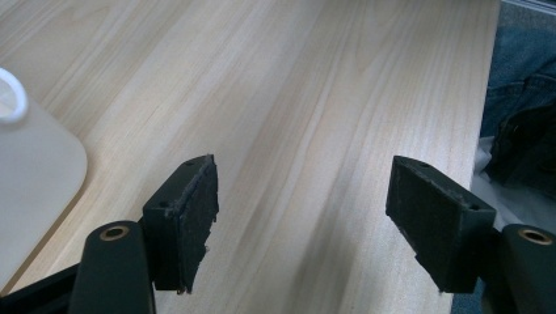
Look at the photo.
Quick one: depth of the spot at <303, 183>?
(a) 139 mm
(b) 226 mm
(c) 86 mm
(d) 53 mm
(a) 139 mm
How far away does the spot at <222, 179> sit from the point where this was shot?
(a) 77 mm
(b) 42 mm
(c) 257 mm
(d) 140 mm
(d) 140 mm
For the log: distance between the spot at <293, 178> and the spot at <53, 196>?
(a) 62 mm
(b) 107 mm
(b) 107 mm
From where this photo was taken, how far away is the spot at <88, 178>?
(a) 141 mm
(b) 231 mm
(a) 141 mm
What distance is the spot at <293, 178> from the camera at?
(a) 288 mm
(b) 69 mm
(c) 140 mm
(c) 140 mm
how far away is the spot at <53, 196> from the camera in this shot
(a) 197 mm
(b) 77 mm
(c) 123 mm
(c) 123 mm
